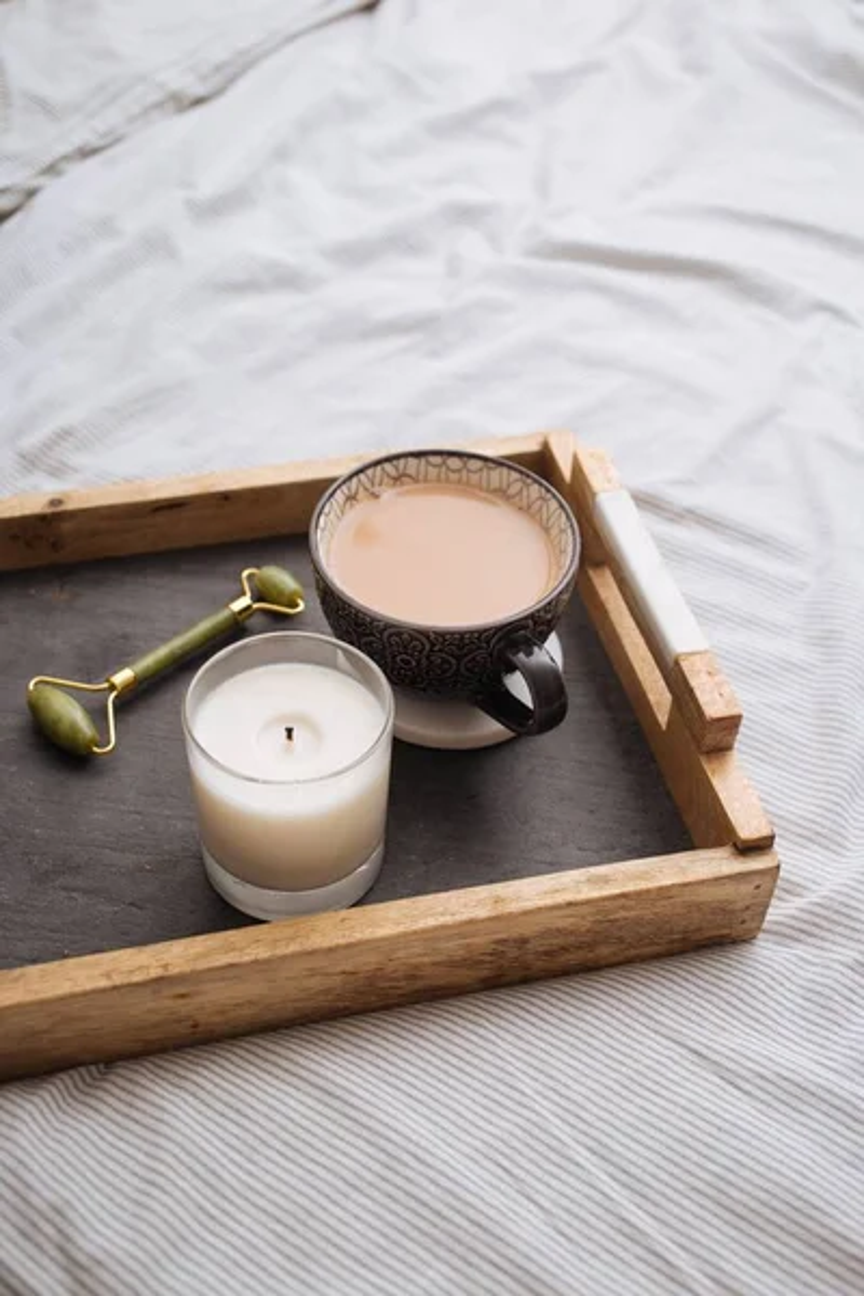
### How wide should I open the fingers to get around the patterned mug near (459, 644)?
13.0 cm

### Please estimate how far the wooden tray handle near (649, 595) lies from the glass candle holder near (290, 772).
18.1 cm

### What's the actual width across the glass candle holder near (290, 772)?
7.7 cm

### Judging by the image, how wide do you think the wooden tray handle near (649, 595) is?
2.2 cm

